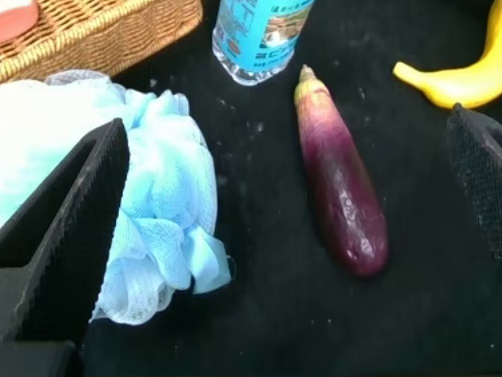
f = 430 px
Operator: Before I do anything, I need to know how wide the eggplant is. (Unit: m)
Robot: 0.039 m.
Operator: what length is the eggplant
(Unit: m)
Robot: 0.159 m.
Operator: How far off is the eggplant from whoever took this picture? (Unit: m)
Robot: 0.283 m.
